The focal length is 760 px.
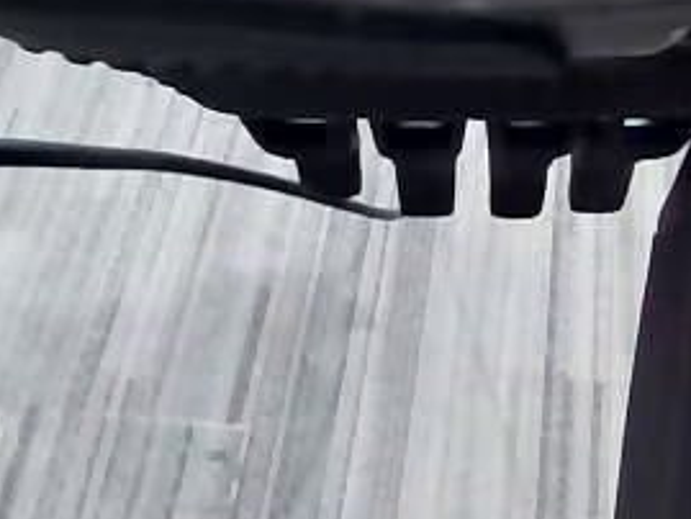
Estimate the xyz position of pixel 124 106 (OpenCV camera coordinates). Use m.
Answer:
(-0.185, -0.131, 0.708)

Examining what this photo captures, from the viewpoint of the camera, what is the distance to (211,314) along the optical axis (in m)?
0.635

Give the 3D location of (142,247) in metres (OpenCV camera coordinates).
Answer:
(-0.159, -0.009, 0.661)

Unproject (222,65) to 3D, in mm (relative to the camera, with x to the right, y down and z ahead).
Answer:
(-11, -18, 74)

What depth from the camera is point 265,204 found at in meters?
0.664

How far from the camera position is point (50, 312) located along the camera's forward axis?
2.131 feet

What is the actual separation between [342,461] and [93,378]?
199 mm

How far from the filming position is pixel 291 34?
64mm

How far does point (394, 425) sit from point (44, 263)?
307 millimetres

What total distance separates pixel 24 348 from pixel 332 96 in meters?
0.616

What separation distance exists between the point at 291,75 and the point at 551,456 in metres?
0.546

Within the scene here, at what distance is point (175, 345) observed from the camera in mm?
629

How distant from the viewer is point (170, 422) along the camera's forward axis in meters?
0.608

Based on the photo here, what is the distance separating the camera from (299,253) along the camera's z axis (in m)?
0.645

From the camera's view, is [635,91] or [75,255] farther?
[75,255]

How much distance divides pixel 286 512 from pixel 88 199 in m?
0.304

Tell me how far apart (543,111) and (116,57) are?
0.040 meters

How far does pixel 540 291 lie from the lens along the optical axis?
61.3 centimetres

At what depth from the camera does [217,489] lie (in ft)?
1.927

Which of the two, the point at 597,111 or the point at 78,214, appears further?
the point at 78,214

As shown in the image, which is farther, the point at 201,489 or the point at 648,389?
the point at 201,489
